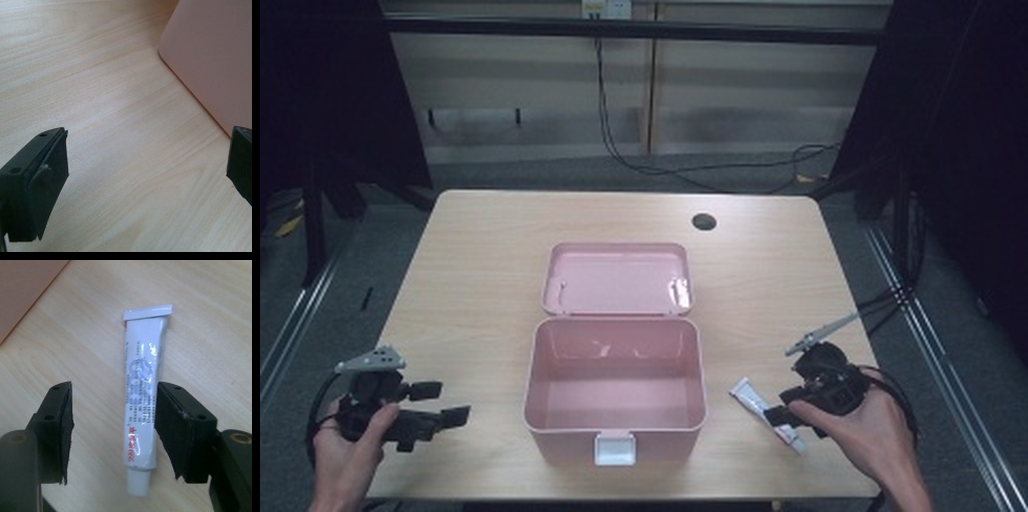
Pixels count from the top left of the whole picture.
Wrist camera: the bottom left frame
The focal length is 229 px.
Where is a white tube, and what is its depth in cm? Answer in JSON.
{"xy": [142, 402], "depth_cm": 15.0}
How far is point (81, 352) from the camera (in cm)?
17.7
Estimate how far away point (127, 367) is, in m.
0.158
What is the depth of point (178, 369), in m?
0.161
